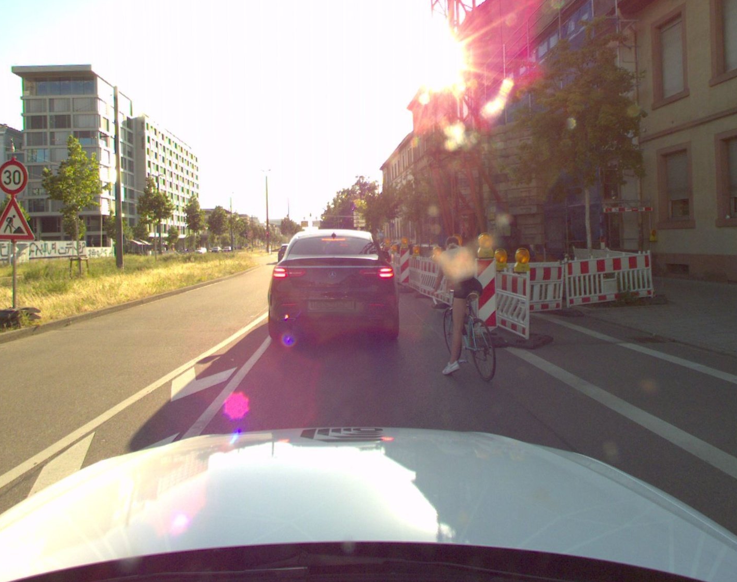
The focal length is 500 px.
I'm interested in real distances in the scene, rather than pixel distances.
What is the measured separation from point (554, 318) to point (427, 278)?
396cm

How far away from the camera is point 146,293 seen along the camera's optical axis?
13.1m

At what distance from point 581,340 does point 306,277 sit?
4260mm

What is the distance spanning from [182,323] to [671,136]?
1418cm

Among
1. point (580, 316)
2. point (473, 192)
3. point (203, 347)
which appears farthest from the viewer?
point (473, 192)

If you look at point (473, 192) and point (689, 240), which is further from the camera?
point (473, 192)

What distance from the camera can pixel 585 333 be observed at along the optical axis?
8.56 metres

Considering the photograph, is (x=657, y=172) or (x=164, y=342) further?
(x=657, y=172)

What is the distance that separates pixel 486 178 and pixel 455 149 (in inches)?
56.7

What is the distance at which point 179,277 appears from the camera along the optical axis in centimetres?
1886

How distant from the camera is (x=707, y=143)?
13370 millimetres

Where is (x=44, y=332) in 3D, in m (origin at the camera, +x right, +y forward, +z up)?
(-5.59, 8.37, -0.70)

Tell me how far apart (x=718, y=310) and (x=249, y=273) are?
18959 mm

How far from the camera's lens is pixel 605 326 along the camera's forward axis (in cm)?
932

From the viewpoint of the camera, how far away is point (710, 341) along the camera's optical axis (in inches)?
303

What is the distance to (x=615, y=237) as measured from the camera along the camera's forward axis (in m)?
18.6

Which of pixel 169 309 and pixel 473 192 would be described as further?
pixel 473 192

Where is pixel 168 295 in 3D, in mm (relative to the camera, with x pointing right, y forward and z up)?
(-5668, 13851, -114)

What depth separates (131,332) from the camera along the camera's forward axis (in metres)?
8.43

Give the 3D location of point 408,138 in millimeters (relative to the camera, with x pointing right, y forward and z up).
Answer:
(3964, 51267, 15689)

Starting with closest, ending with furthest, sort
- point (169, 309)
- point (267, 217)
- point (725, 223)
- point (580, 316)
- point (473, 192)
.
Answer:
1. point (580, 316)
2. point (169, 309)
3. point (725, 223)
4. point (473, 192)
5. point (267, 217)

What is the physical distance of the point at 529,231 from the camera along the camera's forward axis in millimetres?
16574

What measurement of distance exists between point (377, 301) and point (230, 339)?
8.19 ft
